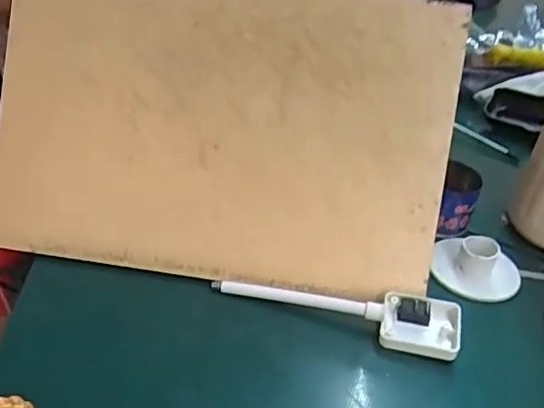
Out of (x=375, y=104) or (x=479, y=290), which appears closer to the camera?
(x=375, y=104)

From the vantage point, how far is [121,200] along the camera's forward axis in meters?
0.439

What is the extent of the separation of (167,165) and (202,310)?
3.98 inches

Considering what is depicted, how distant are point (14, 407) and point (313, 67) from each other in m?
0.256

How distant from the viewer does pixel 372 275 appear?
39.8 centimetres

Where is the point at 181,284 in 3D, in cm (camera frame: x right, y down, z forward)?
(-6.1, 5.5, 40.0)

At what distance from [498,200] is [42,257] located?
0.410 meters

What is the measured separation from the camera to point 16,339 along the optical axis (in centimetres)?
39.7

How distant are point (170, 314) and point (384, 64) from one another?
21.5 centimetres

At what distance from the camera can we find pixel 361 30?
1.241 feet

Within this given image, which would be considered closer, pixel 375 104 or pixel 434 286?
pixel 375 104

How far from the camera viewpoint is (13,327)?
39.7 centimetres

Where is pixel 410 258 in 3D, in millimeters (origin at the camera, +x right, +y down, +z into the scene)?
(92, 36, 397)

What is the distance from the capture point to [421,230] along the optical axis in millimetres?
397

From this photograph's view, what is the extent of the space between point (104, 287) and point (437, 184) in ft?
0.766

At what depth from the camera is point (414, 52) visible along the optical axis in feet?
1.263

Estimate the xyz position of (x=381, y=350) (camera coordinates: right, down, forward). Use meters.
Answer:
(0.068, 0.091, 0.372)

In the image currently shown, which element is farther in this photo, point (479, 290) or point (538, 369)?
point (479, 290)

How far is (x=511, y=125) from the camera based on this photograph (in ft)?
2.250

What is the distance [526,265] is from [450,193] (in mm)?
82

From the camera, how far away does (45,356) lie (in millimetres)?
398
